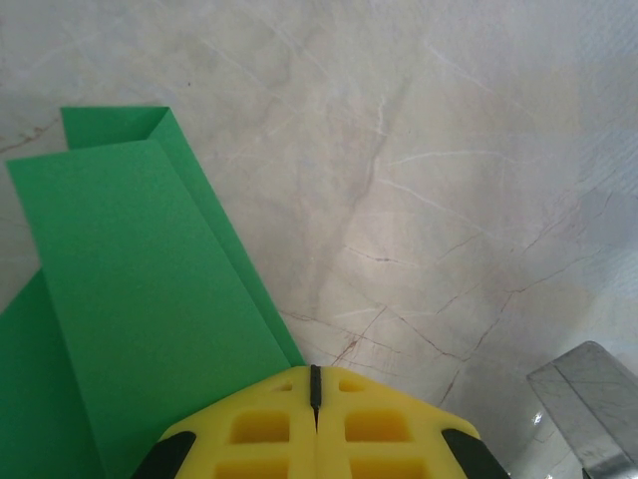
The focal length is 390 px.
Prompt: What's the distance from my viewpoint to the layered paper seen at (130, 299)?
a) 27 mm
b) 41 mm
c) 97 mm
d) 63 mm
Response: d) 63 mm

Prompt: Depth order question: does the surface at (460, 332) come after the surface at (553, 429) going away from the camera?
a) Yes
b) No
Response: b) No

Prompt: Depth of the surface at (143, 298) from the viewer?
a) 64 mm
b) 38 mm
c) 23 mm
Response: a) 64 mm

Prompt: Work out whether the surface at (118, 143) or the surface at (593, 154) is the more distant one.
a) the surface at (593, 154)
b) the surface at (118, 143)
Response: a) the surface at (593, 154)

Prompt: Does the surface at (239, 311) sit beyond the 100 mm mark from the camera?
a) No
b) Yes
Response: a) No

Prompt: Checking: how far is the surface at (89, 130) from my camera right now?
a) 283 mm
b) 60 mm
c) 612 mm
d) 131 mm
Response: b) 60 mm

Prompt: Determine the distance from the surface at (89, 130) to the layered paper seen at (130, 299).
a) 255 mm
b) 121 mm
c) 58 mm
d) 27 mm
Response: d) 27 mm

